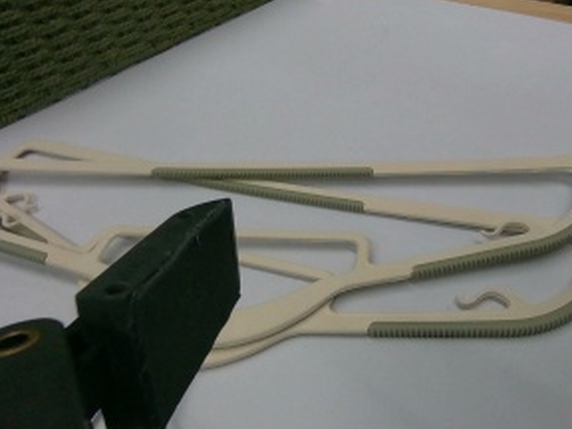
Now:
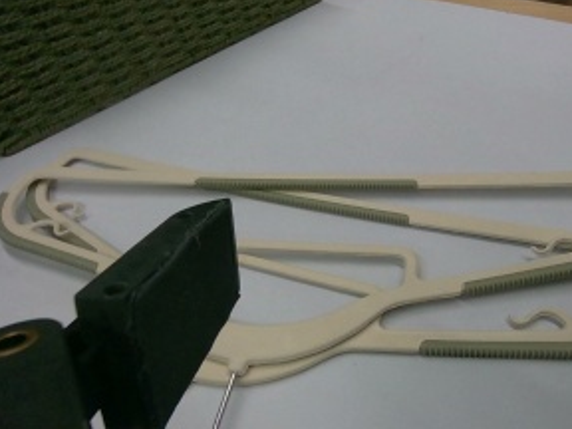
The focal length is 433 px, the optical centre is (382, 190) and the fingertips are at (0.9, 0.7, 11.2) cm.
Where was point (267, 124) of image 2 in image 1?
[228, 114]
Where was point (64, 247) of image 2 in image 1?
[13, 239]
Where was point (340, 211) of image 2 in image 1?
[296, 199]
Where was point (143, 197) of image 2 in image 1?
[99, 188]
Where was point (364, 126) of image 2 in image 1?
[325, 115]
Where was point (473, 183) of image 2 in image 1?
[428, 170]
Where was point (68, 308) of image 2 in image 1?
[17, 302]
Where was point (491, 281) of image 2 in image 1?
[440, 264]
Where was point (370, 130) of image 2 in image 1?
[330, 119]
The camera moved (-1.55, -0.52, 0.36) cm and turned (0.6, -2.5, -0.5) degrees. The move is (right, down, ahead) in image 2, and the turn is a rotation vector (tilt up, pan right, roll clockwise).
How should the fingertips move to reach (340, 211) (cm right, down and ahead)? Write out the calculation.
Same point in image 1: (296, 199)
Lens distortion: small
Without the rotation = (296, 199) rotated by (-0.6, 2.5, 0.5) degrees = (315, 203)
Disparity in x = 315 - 340 = -25 px
Pixels from centre = 315 - 382 = -67 px
Depth = (focal length × move right - pixels from centre × move ahead) / disparity = (433 × (-1.55) - (-67) × 0.36) / (-25) = (-671.15 - (-24.12)) / (-25) = -647.03 / (-25) = 25.9 cm
Right of the camera = (x - centre x) × depth / focal length = (340 - 382) × 25.9 / 433 = -2.5 cm
Down from the camera = (y - centre y) × depth / focal length = (211 - 190) × 25.9 / 433 = 1.3 cm
From the fingertips = (right, down, depth) - fingertips = (-2.5, 1.3, 25.9) - (0.9, 0.7, 11.2) = (-3.4, 0.6, 14.7) cm
Is that point where the fingertips would close? no
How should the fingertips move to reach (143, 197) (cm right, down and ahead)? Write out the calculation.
Same point in image 1: (99, 188)
Lens distortion: small, but the point shifts too little to triangulate reliably
Depth ≈ 29.3 cm
Right of the camera = (x - centre x) × depth / focal length = (143 - 382) × 29.3 / 433 = -16.2 cm
Down from the camera = (y - centre y) × depth / focal length = (197 - 190) × 29.3 / 433 = 0.5 cm
From the fingertips = (right, down, depth) - fingertips = (-16.2, 0.5, 29.3) - (0.9, 0.7, 11.2) = (-17.1, -0.2, 18.1) cm
Is that point where the fingertips would close? no
